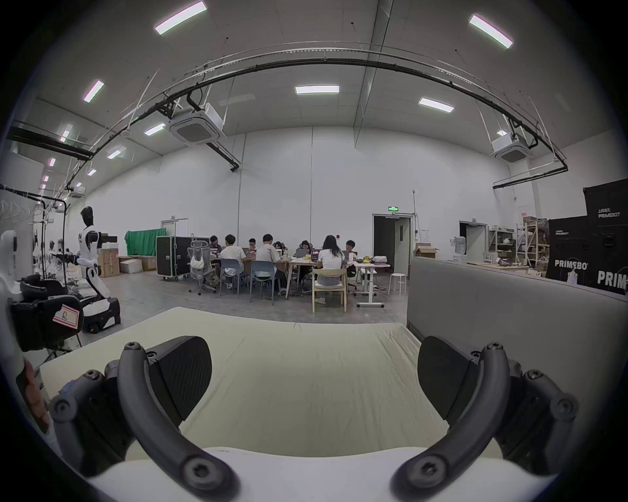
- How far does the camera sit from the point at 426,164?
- Around 5.96 m
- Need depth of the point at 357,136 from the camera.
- Around 5.51 m
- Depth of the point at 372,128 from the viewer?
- Around 6.02 m
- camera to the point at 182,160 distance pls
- Around 6.43 m
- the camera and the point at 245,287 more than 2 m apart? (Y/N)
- Y
